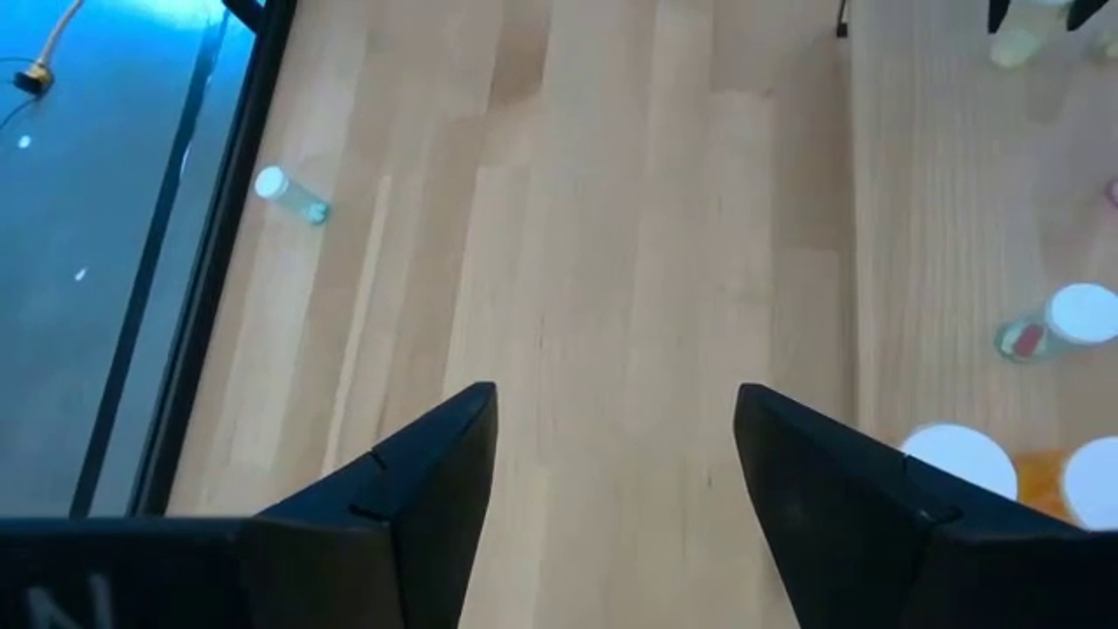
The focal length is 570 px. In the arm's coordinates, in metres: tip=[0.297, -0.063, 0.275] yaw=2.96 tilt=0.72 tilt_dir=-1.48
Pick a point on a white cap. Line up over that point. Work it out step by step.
White cap: pixel (949, 446)
Going straight down, the gripper lands at: (682, 489)
Gap right in the picture ≈ 0.120 m
Gap up in the picture ≈ 0.010 m
Picture right, in the arm's axes = (cos(yaw), sin(yaw)) = (cos(2.96), sin(2.96)) = (-0.984, 0.181)
Picture up, in the arm's axes = (-sin(yaw), cos(yaw)) = (-0.181, -0.984)
Move = gap right × picture right + gap up × picture up = 0.120 × (-0.984, 0.181) + 0.010 × (-0.181, -0.984) = (-0.120, 0.012) m
Goal = tip + move = (0.297, -0.063) + (-0.120, 0.012) = (0.177, -0.051) m
Length of the move = √((-0.120)² + 0.012²) = 0.121 m
Lined up before moving (within 0.02 m)? 0.121 ≥ 0.02, so no
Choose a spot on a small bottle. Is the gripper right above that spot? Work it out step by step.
Small bottle: pixel (276, 189)
Going straight down, the gripper lands at: (682, 489)
Gap right in the picture ≈ -0.299 m
Gap up in the picture ≈ 0.233 m
Picture right, in the arm's axes = (cos(yaw), sin(yaw)) = (cos(2.96), sin(2.96)) = (-0.984, 0.181)
Picture up, in the arm's axes = (-sin(yaw), cos(yaw)) = (-0.181, -0.984)
Move = gap right × picture right + gap up × picture up = -0.299 × (-0.984, 0.181) + 0.233 × (-0.181, -0.984) = (0.252, -0.283) m
Goal = tip + move = (0.297, -0.063) + (0.252, -0.283) = (0.549, -0.346) m
Length of the move = √(0.252² + (-0.283)²) = 0.379 m
Lined up (within 0.02 m)? 0.379 ≥ 0.02, so no
